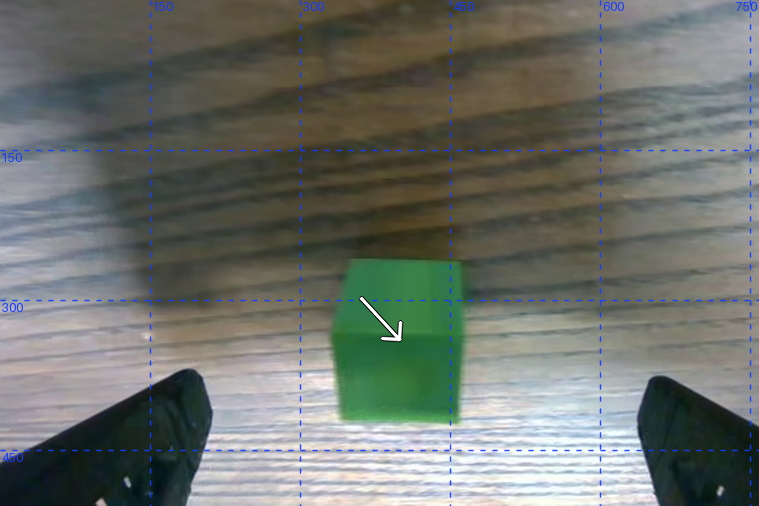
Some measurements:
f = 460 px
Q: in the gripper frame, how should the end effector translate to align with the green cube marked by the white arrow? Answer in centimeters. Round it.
0 cm left, 2 cm up
